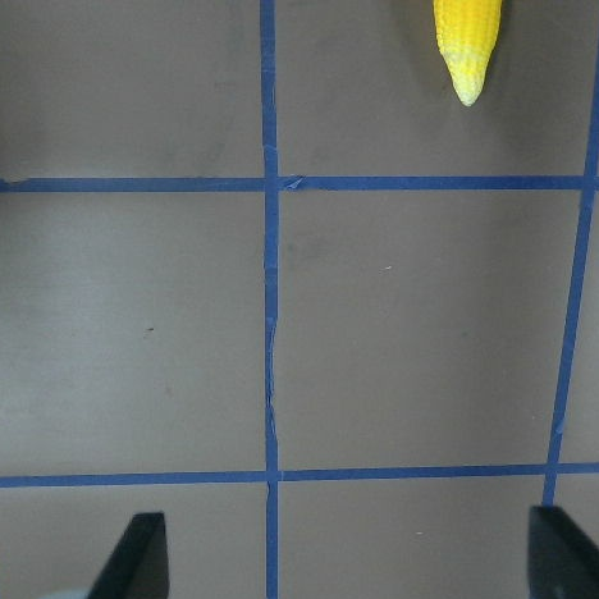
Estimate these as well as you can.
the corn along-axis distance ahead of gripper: 0.231 m.
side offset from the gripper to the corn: 0.089 m to the right.
